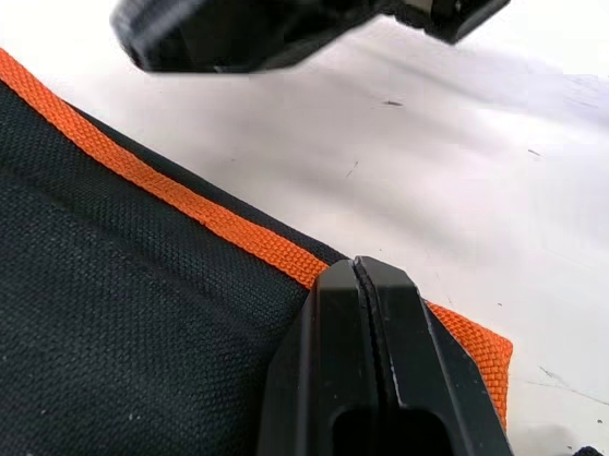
[request] Looking at this photo, what's the depth of the point at (115, 315)? Answer in a sentence.
[reply] In this image, the depth of the point at (115, 315) is roughly 78 millimetres.
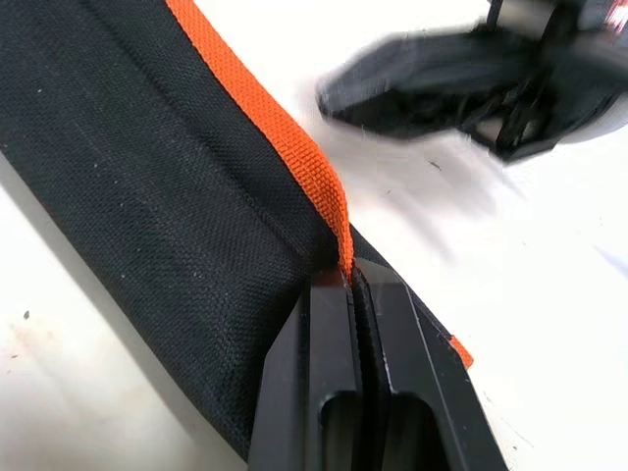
[request] Looking at this photo, what's the depth of the point at (577, 79)? Answer in a sentence.
[reply] In this image, the depth of the point at (577, 79) is roughly 122 millimetres.
